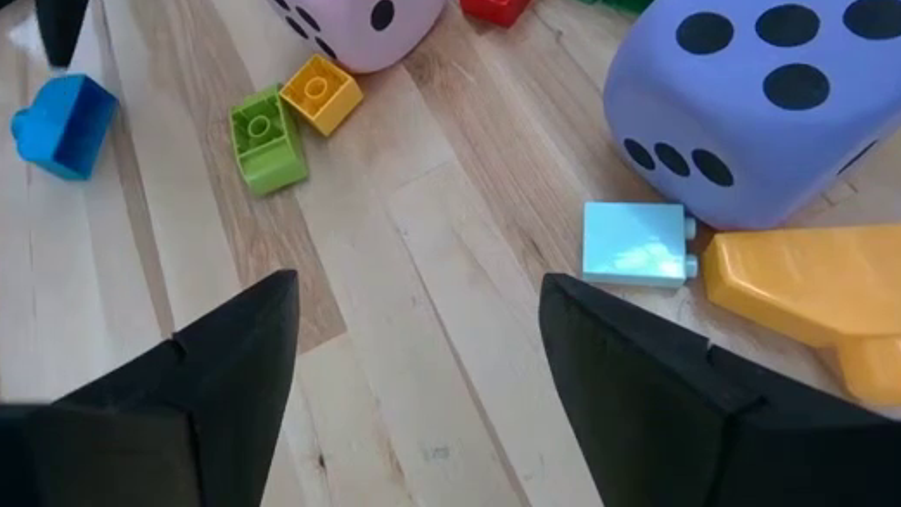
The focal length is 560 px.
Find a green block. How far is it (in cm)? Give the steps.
Location: (261, 125)
Opposite edges: (248, 97), (282, 186)
Size in pixels = sqrt((282 - 248)**2 + (186 - 97)**2) = 95 px
Physical size ~ 5.5 cm
Depth = focal length * physical size / size in pixels = 560 * 5.5 / 95 = 32.4 cm
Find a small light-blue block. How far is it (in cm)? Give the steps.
Location: (639, 236)
Opposite edges: (639, 284), (642, 204)
Size in pixels = sqrt((642 - 639)**2 + (284 - 204)**2) = 80 px
Physical size ~ 3.3 cm
Depth = focal length * physical size / size in pixels = 560 * 3.3 / 80 = 23.1 cm
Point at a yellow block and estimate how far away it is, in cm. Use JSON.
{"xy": [824, 282], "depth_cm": 19.1}
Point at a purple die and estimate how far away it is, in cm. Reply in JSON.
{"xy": [766, 77], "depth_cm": 17.6}
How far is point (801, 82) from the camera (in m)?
0.172
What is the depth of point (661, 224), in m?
0.230
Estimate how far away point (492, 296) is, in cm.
25.7
